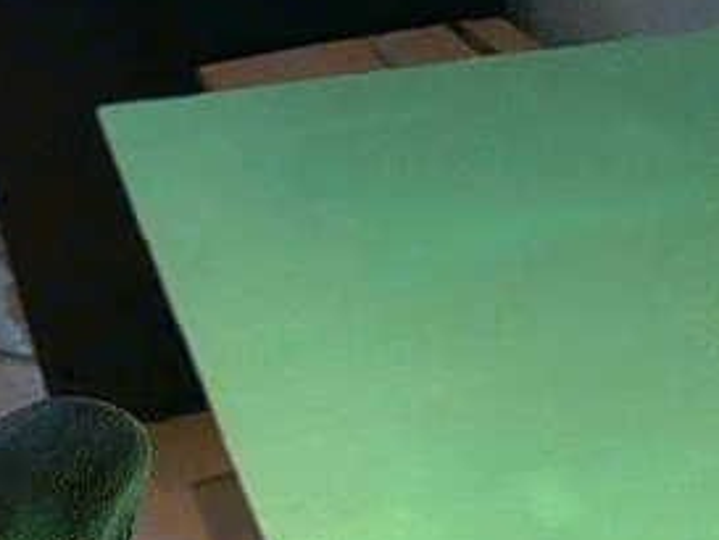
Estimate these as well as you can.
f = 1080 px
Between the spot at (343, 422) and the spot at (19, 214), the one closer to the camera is the spot at (343, 422).
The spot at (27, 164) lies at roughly ninety-five centimetres from the camera.
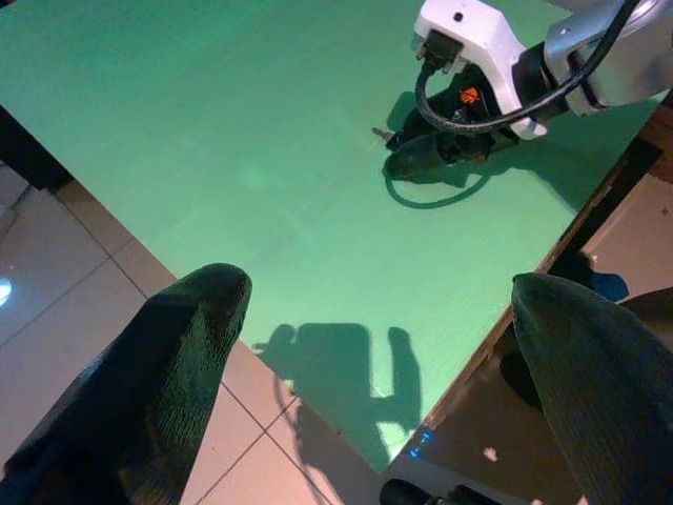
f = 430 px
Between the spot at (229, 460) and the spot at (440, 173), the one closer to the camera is the spot at (440, 173).
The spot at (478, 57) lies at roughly twenty-four centimetres from the camera.
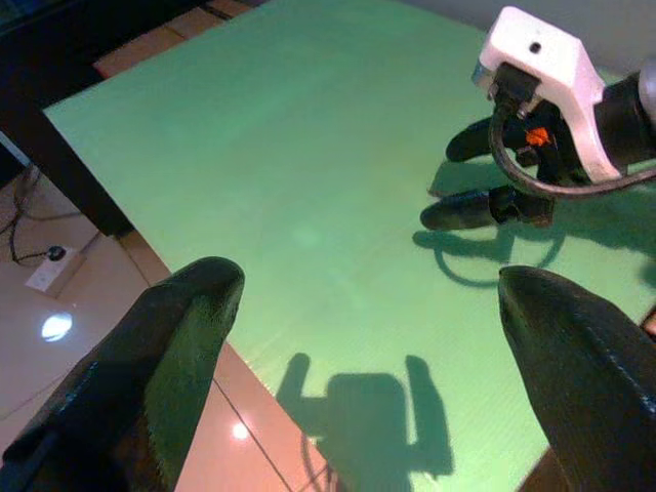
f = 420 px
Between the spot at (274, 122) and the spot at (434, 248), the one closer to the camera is the spot at (434, 248).
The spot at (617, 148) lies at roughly twenty-two centimetres from the camera.
